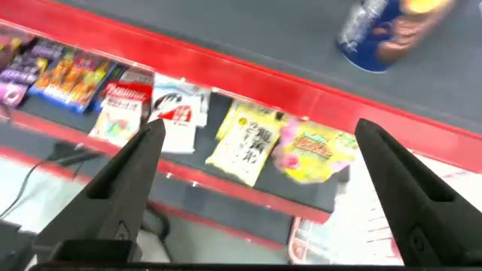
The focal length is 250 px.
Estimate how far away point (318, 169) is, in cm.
55.7
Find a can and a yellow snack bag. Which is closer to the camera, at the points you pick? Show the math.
Can: at (387, 25), depth ≈ 20.4 cm
Yellow snack bag: at (248, 140), depth ≈ 63.0 cm
Depths: 20.4 < 63.0
Answer: can
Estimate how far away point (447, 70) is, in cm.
26.0
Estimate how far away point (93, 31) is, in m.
0.26
